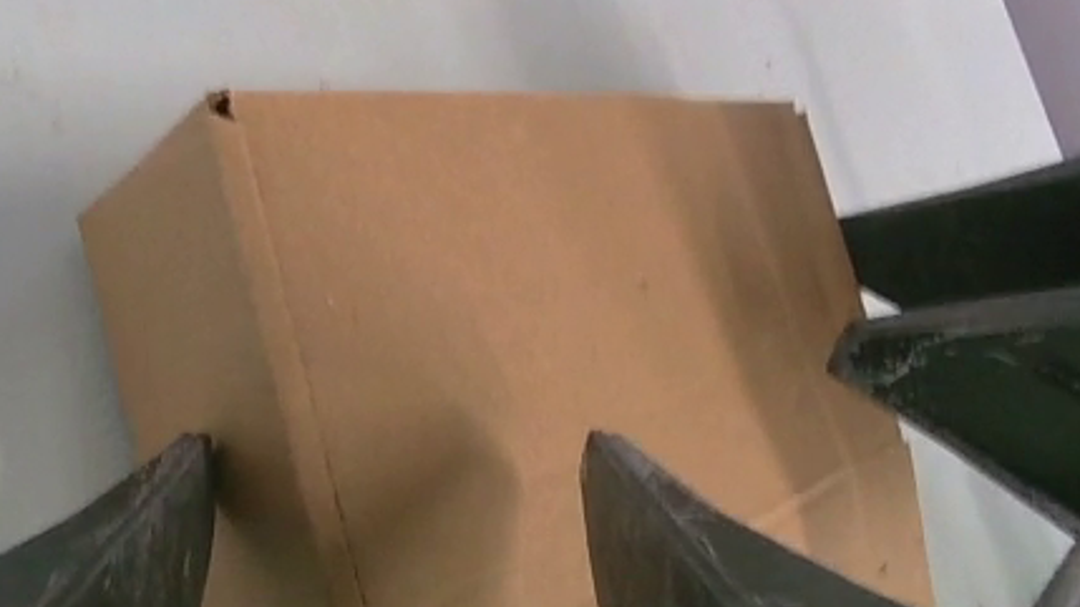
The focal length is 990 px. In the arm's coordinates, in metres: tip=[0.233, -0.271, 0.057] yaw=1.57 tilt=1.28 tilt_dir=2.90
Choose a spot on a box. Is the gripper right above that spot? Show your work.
Box: pixel (396, 293)
Spot straight below the gripper: (395, 434)
Offset right in the picture ~ -0.003 m
Offset up in the picture ~ 0.021 m
Picture right, in the arm's axes = (cos(yaw), sin(yaw)) = (cos(1.57), sin(1.57)) = (0.001, 1.000)
Picture up, in the arm's axes = (-sin(yaw), cos(yaw)) = (-1.000, 0.001)
Move = offset right * picture right + offset up * picture up = -0.003 * (0.001, 1.000) + 0.021 * (-1.000, 0.001) = (-0.021, -0.003) m
Target = tip + move = (0.233, -0.271) + (-0.021, -0.003) = (0.212, -0.274) m
Length of the move = sqrt((-0.021)**2 + (-0.003)**2) = 0.021 m
Lined up (within 0.02 m)? 0.021 >= 0.02, so no
